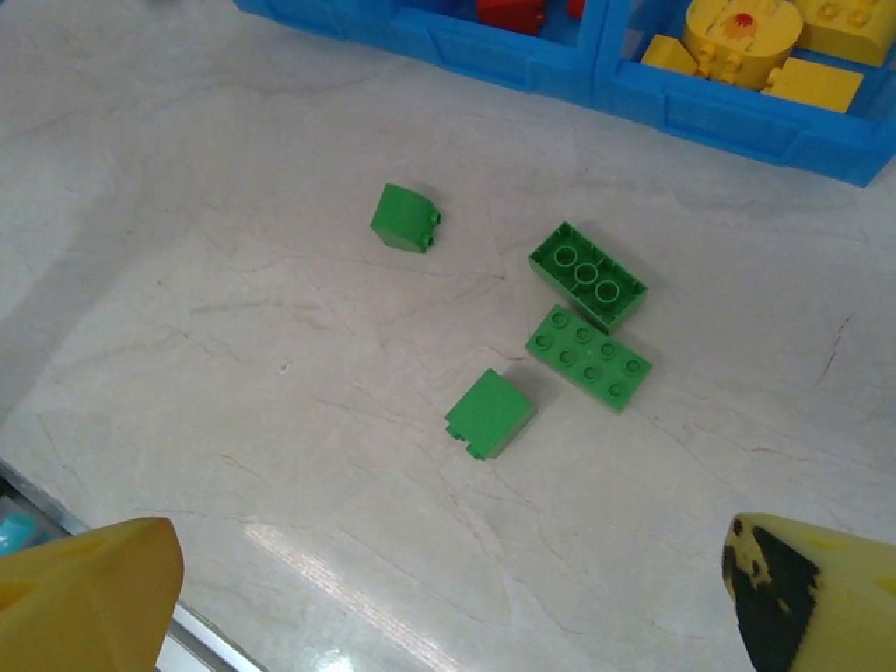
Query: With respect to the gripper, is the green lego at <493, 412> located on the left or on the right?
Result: Right
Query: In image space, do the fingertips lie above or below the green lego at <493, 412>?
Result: Below
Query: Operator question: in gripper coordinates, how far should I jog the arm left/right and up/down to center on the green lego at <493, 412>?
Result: 1.0 in right, 3.8 in down
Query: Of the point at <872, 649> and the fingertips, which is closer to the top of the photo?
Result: The fingertips
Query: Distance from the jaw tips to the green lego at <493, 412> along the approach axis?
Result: Approx. 7.2 in
